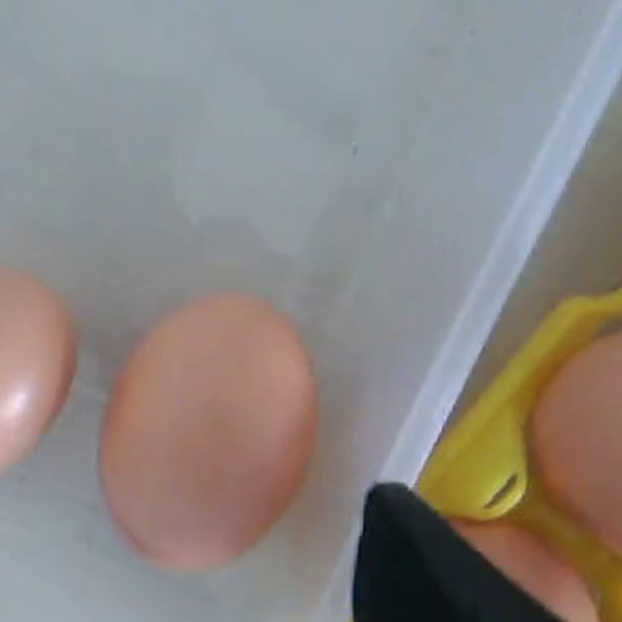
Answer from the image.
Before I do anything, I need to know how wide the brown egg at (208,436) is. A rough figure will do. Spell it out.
four centimetres
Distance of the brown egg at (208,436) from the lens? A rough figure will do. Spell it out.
sixteen centimetres
